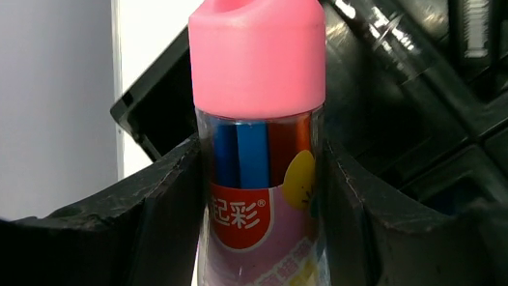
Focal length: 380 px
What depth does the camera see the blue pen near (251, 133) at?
Approximately 11.3 centimetres.
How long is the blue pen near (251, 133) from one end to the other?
Approximately 2.0 centimetres.
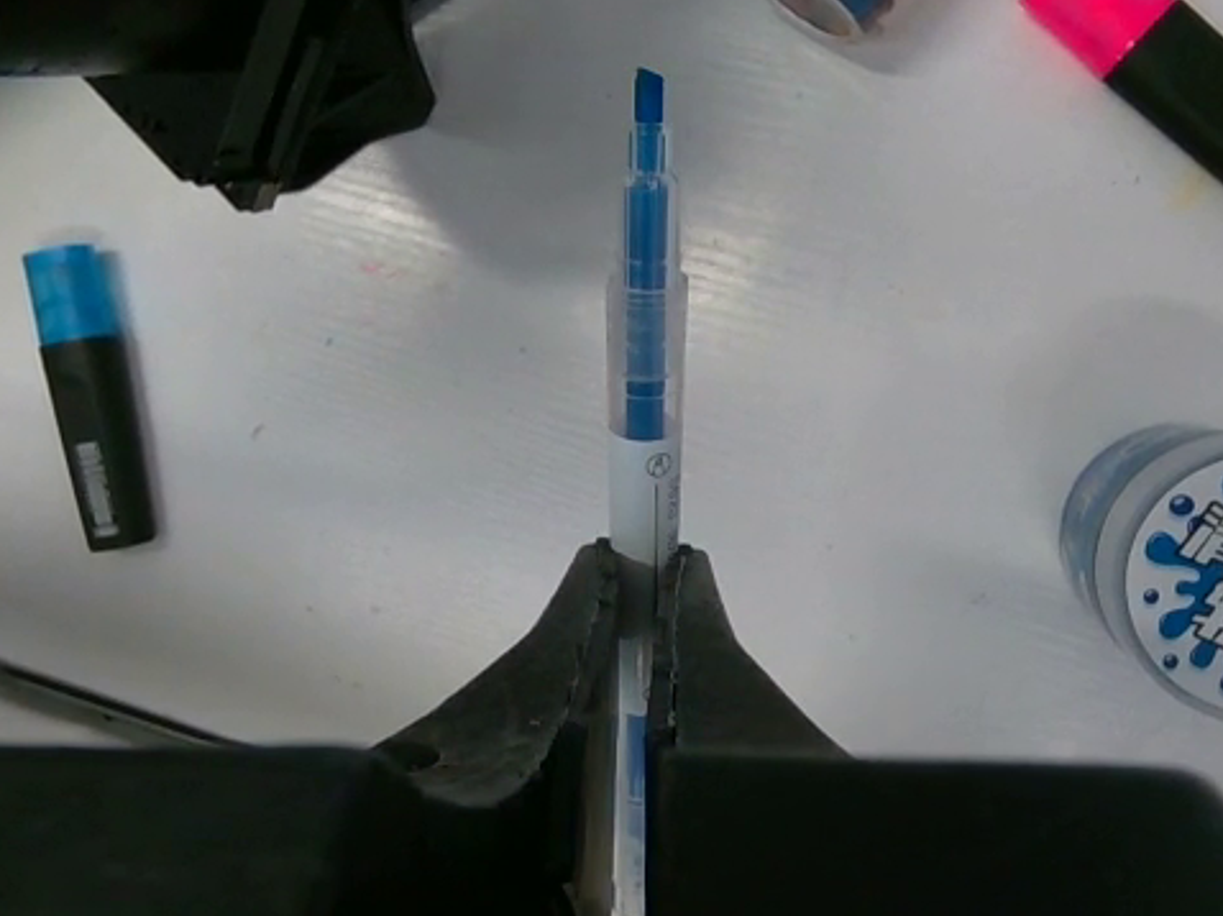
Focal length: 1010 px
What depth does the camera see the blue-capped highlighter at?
Approximately 33.6 centimetres.
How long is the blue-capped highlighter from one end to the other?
Approximately 10.4 centimetres.
